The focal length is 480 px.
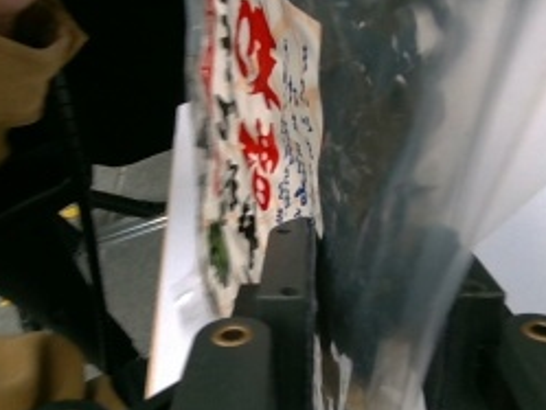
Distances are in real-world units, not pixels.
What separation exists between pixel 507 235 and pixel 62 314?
1.374ft

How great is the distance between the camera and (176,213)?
0.326m

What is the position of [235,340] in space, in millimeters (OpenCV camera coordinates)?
(-5, 20, 71)

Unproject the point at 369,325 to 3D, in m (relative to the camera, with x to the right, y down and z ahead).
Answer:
(0.017, 0.021, 0.081)

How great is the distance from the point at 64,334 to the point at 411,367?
1.582 ft

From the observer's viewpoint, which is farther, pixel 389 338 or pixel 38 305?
pixel 38 305

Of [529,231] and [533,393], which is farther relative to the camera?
[529,231]

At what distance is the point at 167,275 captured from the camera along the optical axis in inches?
11.38

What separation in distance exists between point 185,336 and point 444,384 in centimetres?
20.0

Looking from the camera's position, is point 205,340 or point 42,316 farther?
point 42,316

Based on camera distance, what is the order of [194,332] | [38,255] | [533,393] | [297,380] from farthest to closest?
[38,255]
[194,332]
[297,380]
[533,393]

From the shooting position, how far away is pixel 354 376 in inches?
3.39

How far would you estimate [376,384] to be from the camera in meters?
0.082

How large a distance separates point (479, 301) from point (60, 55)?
0.288 metres

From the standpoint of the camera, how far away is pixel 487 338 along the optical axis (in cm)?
7.3

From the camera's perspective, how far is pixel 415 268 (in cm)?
7.5

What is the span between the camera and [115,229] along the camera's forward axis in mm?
1491

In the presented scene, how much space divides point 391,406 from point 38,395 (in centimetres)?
25.6

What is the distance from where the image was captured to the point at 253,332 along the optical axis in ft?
0.231

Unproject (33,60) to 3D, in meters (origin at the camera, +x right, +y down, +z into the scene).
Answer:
(-0.133, -0.081, 0.282)

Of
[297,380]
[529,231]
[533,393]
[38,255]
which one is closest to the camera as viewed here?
[533,393]

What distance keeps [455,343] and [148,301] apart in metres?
1.254

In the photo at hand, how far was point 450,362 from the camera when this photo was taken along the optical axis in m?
0.075
